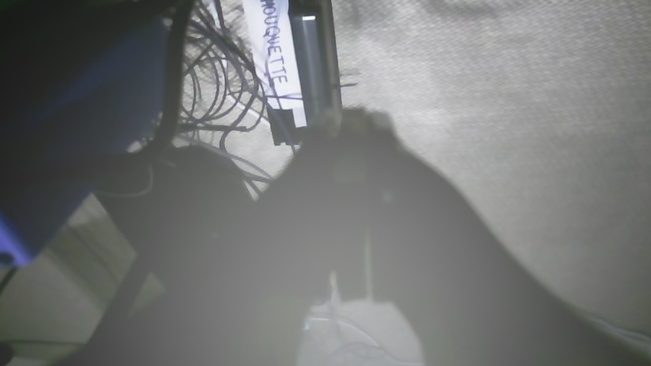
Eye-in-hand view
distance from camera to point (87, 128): 0.166 meters
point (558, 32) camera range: 0.603 meters
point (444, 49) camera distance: 0.640 meters
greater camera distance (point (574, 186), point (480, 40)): point (574, 186)
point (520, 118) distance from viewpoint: 0.689 meters
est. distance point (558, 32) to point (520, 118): 0.142 meters
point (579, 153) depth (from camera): 0.715 meters
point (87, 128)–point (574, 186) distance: 0.788 meters
